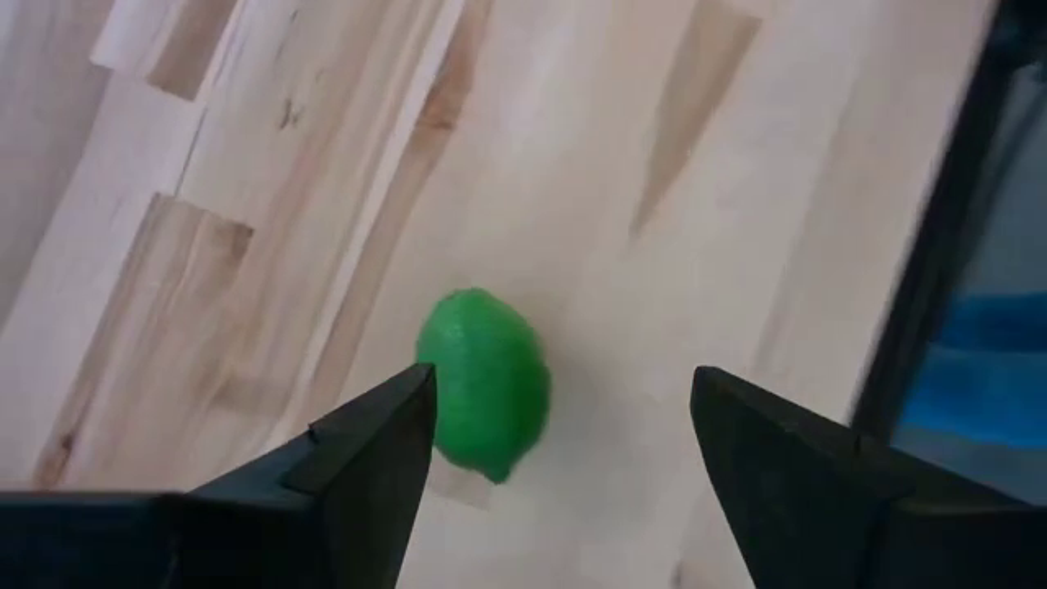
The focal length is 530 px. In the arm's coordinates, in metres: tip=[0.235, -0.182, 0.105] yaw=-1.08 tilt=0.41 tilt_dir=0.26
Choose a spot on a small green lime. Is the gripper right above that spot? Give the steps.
Small green lime: at (483, 385)
Where the gripper would land: (537, 365)
Offset right in the picture ≈ -0.018 m
Offset up in the picture ≈ -0.005 m
Picture right, in the arm's axes = (cos(yaw), sin(yaw)) = (cos(-1.08), sin(-1.08)) = (0.471, -0.882)
Picture up, in the arm's axes = (-sin(yaw), cos(yaw)) = (0.882, 0.471)
Move = offset right × picture right + offset up × picture up = -0.018 × (0.471, -0.882) + (-0.005) × (0.882, 0.471) = (-0.013, 0.014) m
New position = tip + move = (0.235, -0.182) + (-0.013, 0.014) = (0.222, -0.168) m
Length of the move = √((-0.013)² + 0.014²) = 0.019 m
Lined up (within 0.02 m)? 0.019 < 0.02, so yes
